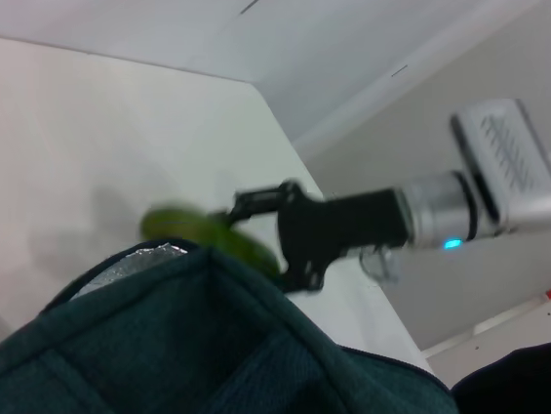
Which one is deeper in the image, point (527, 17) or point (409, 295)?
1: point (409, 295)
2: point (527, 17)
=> 1
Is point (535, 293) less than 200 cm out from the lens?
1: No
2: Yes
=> 2
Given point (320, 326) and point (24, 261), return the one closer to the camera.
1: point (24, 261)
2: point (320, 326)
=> 1
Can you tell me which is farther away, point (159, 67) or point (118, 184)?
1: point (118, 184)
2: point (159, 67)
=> 2
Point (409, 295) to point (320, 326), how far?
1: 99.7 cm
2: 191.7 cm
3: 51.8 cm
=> 1
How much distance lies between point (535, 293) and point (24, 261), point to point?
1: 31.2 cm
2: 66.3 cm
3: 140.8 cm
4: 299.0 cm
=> 3
